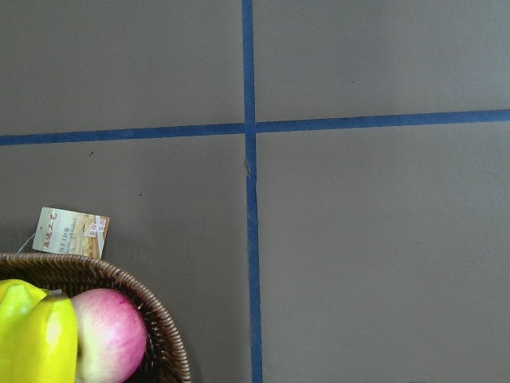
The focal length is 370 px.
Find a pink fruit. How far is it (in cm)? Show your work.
Location: (107, 336)
Endpoints: (79, 338), (147, 333)
Size in the image = sqrt((147 - 79)^2 + (338 - 333)^2) = 68 px
True size ≈ 5.5 cm
Distance from the camera = focal length * true size / size in the image = 370 * 5.5 / 68 = 29.9 cm
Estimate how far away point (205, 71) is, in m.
0.355
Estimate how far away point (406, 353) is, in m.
0.336
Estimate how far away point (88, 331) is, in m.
0.282
